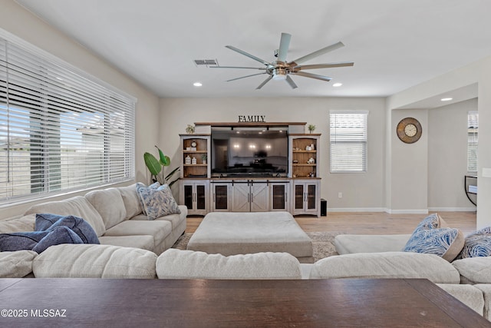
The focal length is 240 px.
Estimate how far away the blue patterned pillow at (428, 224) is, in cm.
190.2
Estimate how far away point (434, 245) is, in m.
1.404
